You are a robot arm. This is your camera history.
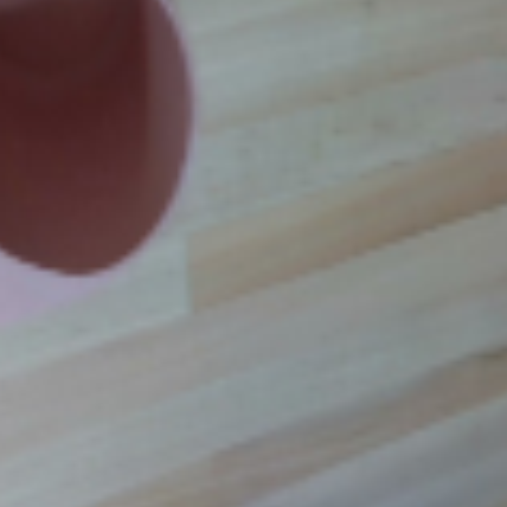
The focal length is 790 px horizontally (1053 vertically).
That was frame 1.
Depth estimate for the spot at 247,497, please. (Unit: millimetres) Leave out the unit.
422
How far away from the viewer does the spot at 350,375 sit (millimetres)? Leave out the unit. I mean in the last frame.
412
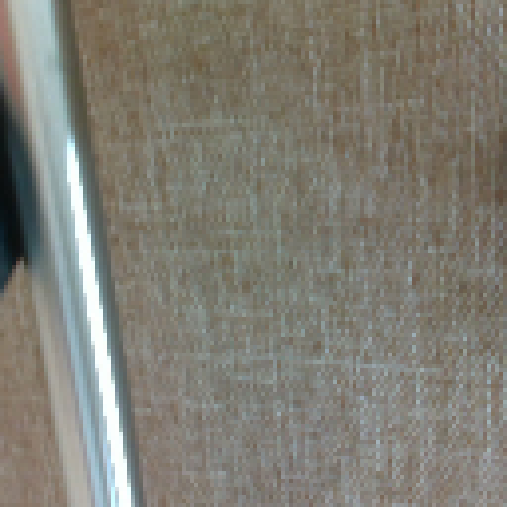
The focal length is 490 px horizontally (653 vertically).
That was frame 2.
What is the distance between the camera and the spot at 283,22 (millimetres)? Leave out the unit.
289
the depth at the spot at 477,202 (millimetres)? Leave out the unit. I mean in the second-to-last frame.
399
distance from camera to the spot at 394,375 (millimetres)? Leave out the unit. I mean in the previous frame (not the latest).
425
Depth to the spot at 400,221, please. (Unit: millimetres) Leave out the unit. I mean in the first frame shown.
386
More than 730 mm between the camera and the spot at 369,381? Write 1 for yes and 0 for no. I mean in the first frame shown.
0
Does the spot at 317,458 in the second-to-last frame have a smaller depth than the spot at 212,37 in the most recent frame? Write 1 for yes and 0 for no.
0
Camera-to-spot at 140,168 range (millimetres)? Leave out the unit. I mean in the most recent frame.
322
